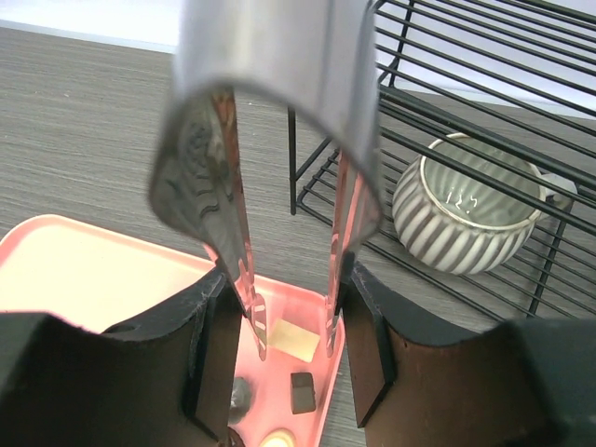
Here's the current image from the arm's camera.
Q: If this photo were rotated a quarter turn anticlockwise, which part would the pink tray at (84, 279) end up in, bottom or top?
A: Bottom
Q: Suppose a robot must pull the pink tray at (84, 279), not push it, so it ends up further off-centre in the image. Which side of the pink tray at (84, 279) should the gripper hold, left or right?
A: Left
